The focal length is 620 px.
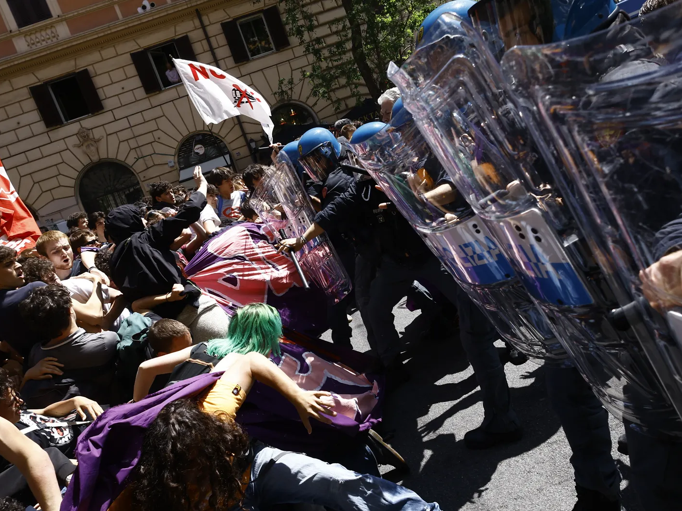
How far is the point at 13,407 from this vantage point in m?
2.88

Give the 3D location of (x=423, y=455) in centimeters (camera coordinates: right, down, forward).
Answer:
(47, 114, 353)

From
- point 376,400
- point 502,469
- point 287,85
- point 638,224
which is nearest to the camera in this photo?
point 638,224

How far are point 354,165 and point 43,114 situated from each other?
18871 mm

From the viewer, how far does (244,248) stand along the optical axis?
4880mm

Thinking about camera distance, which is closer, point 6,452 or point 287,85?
point 6,452

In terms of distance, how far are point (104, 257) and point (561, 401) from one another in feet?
12.7

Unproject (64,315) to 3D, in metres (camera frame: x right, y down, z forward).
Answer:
(-1.56, 0.34, 3.50)

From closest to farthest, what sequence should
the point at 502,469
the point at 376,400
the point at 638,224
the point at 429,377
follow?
the point at 638,224, the point at 502,469, the point at 376,400, the point at 429,377

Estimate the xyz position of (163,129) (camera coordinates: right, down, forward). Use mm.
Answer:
(-5748, -4086, 20096)

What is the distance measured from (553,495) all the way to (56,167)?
67.3 ft

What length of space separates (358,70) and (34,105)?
34.2 feet

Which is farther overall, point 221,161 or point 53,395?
point 221,161

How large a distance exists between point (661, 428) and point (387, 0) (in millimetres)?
15682

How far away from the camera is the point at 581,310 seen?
5.02ft

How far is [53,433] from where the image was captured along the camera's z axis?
3028 mm

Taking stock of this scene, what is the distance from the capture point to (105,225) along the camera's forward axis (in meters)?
4.49

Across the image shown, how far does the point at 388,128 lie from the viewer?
91.8 inches

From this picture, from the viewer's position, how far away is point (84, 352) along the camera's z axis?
3.58 m

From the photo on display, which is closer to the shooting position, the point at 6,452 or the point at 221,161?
the point at 6,452

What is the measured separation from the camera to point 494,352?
3222mm

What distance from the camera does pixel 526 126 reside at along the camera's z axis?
4.49ft

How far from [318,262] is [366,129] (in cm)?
147
